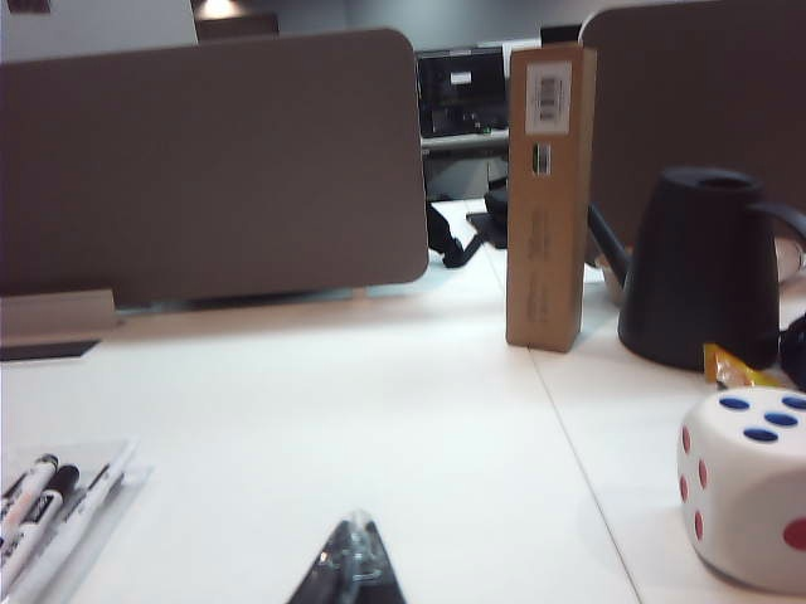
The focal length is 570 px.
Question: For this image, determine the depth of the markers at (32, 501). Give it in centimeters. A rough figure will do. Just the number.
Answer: 39

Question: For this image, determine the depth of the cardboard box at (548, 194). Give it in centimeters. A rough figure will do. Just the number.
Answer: 55

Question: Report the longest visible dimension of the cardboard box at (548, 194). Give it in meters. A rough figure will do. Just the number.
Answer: 0.29

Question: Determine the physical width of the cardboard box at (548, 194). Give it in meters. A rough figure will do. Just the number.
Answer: 0.08

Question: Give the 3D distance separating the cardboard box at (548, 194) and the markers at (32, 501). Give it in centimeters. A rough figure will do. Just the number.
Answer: 48

